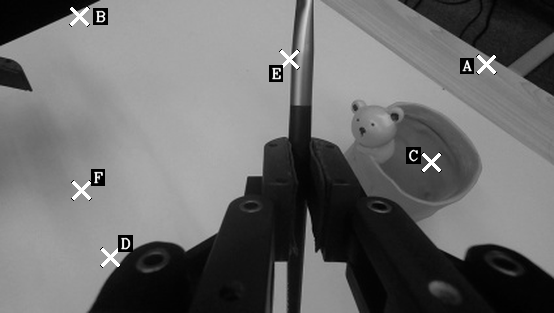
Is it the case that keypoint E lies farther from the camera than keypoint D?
yes
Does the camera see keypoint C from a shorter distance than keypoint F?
yes
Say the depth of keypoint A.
about 339 millimeters
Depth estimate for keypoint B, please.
about 382 millimeters
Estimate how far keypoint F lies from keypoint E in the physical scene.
about 257 millimeters
